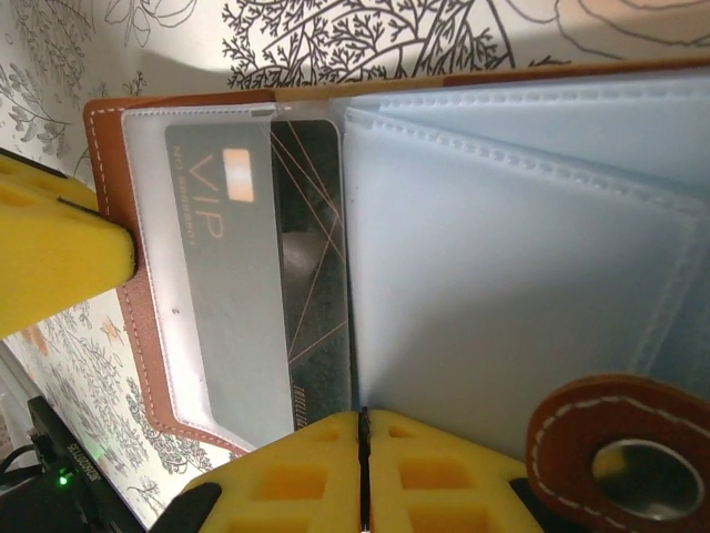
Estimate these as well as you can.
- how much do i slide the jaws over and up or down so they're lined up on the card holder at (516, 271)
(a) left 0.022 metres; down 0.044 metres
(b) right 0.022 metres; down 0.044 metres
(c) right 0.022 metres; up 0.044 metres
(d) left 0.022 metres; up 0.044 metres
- c
